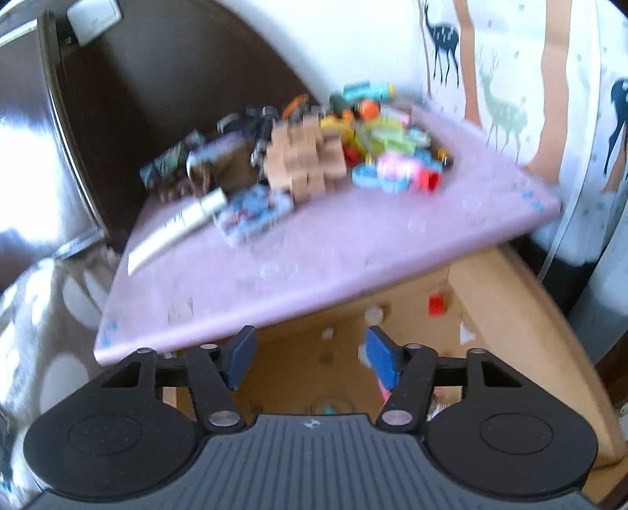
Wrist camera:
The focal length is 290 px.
What's the distance from my viewpoint to the red block at [437, 305]? Round it. Answer in a sentence. -> It's 0.37 m away.
Say the depth of the deer-print curtain at [510, 79]. Round it. Tell me briefly. -> About 0.20 m.
the pink tabletop at [314, 251] vs the open wooden drawer at [494, 297], which is further away
Answer in a sentence. -> The open wooden drawer is deeper.
Does point [412, 372] appear deeper in the image than the silver tube at [184, 232]? -> no
